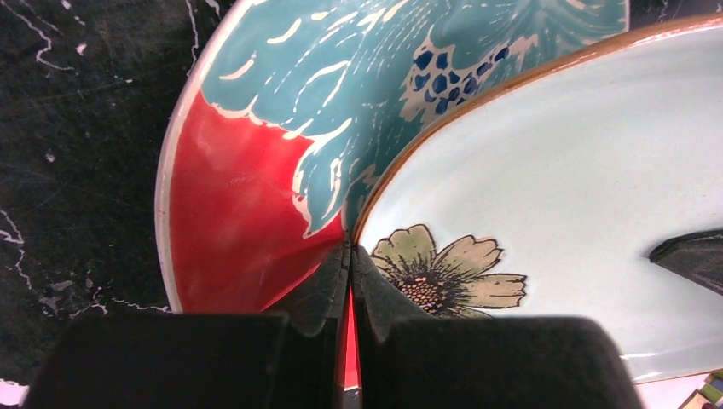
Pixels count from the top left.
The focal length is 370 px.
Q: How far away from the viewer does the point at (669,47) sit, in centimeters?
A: Depth: 9.3 cm.
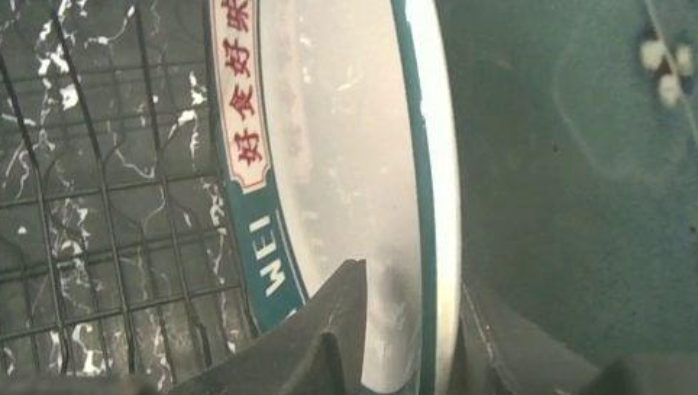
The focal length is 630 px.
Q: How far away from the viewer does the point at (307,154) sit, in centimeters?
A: Depth: 21.5 cm.
